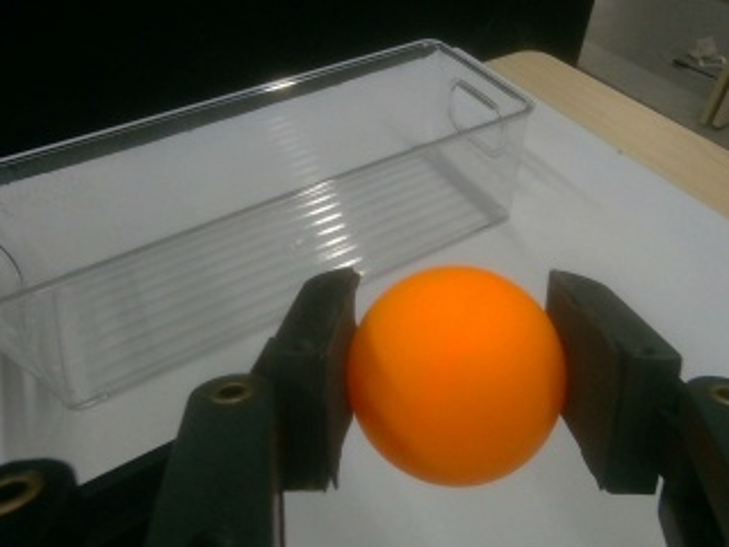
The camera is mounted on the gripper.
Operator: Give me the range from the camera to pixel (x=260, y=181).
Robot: It's about 30.9 cm away.
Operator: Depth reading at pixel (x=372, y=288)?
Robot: Around 26.9 cm.
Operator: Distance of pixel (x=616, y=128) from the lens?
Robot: Roughly 38.5 cm from the viewpoint.
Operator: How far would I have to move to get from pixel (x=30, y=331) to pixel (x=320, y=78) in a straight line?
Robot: Around 18.7 cm, point to point.
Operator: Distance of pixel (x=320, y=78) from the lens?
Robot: Close to 28.2 cm.
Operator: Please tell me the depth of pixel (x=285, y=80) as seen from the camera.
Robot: Depth: 27.7 cm.
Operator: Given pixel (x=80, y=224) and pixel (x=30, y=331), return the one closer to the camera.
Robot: Pixel (x=30, y=331).
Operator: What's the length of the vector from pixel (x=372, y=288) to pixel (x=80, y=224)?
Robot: That's roughly 16.0 cm.
